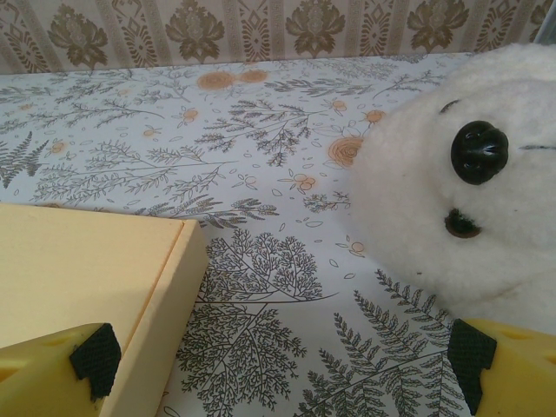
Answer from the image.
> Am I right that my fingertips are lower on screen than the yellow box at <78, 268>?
Yes.
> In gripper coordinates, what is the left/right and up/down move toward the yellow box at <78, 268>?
The gripper should go 0.095m to the left and 0.021m down.
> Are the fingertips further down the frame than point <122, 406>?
No.
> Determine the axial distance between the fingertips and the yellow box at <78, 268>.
Something like 0.062m.
